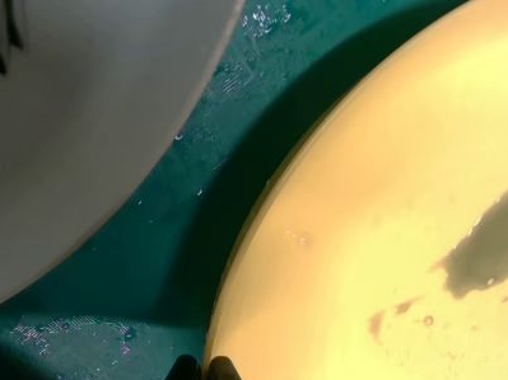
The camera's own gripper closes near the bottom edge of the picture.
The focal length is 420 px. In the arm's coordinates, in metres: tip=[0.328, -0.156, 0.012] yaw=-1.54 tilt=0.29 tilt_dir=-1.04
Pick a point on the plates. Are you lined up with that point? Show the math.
Plates: at (303, 267)
Spot straight below the gripper: (184, 338)
Gap right in the image ~ 0.031 m
Gap up in the image ~ 0.020 m
Image right, in the arm's axes = (cos(yaw), sin(yaw)) = (cos(-1.54), sin(-1.54)) = (0.031, -1.000)
Image up, in the arm's axes = (-sin(yaw), cos(yaw)) = (1.000, 0.031)
Move = gap right * image right + gap up * image up = 0.031 * (0.031, -1.000) + 0.020 * (1.000, 0.031) = (0.021, -0.030) m
Target = tip + move = (0.328, -0.156) + (0.021, -0.030) = (0.349, -0.186) m
Distance to move = sqrt(0.021**2 + (-0.030)**2) = 0.037 m
Lined up (within 0.02 m)? 0.037 >= 0.02, so no
